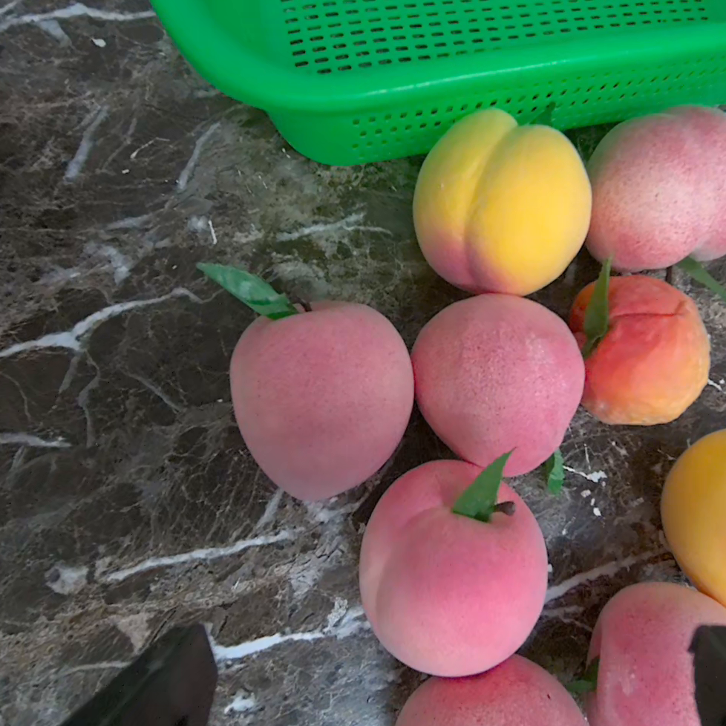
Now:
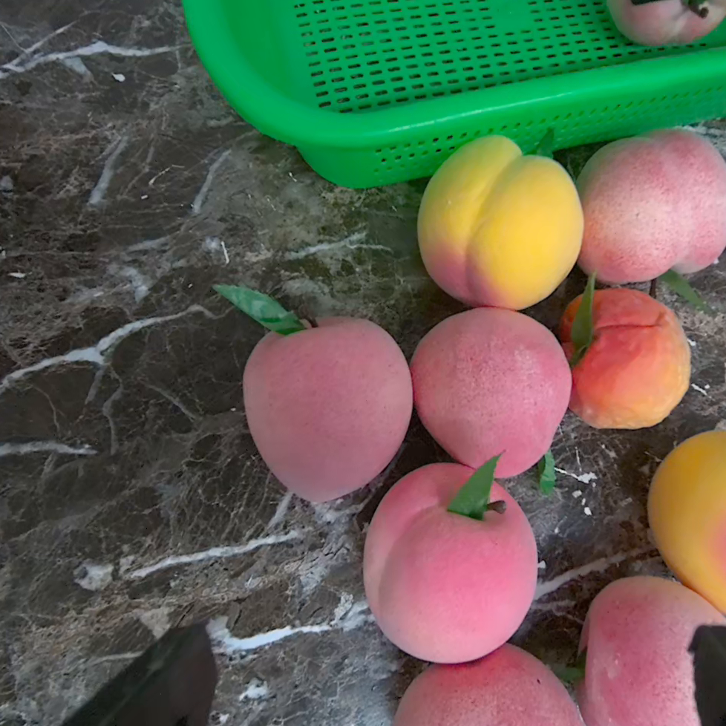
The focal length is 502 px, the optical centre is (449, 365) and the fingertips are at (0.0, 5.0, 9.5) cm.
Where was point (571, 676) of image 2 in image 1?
[581, 688]
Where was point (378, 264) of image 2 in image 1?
[376, 247]
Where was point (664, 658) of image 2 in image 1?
[684, 673]
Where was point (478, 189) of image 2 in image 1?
[474, 164]
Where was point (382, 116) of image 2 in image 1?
[359, 79]
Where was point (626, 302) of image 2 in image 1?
[643, 289]
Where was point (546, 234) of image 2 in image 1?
[551, 215]
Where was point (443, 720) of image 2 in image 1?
out of view
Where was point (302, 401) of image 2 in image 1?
[294, 391]
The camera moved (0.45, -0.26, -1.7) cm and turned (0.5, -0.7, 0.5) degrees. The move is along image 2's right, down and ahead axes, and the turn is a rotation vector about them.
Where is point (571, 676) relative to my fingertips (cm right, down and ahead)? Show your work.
Same point in image 1: (581, 688)
Lens distortion: small
Corrected for the turn = (581, 688) rotated by (-0.5, 0.7, -0.5) degrees = (591, 694)
Parallax in x = 591 - 571 = 20 px
Pixels from centre = 591 - 449 = 142 px
Depth = (focal length · move right - pixels from centre · move ahead) / parallax = (502 · 0.45 - 142 · (-1.7)) / 20 = (225.9 - (-241.4)) / 20 = 467.3 / 20 = 23.4 cm
Right of the camera ≈ 5.7 cm
Down from the camera ≈ 13.6 cm
Offset = (right, down, depth) - fingertips = (5.7, 13.6, 23.4) - (0.0, 5.0, 9.5) = (5.7, 8.6, 13.9) cm
Between the fingers? no
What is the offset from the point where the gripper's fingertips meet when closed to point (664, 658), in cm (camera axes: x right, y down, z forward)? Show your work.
Same point in image 1: (684, 673)
Lens distortion: small
Corrected for the turn = (684, 673) rotated by (-0.5, 0.7, -0.5) degrees = (696, 679)
Parallax in x = 696 - 664 = 32 px
Pixels from centre = 696 - 449 = 247 px
Depth = (focal length · move right - pixels from centre · move ahead) / parallax = (502 · 0.45 - 247 · (-1.7)) / 32 = (225.9 - (-419.9)) / 32 = 645.8 / 32 = 20.2 cm
Right of the camera ≈ 8.7 cm
Down from the camera ≈ 11.1 cm
Offset = (right, down, depth) - fingertips = (8.7, 11.1, 20.2) - (0.0, 5.0, 9.5) = (8.7, 6.1, 10.7) cm
Between the fingers? no
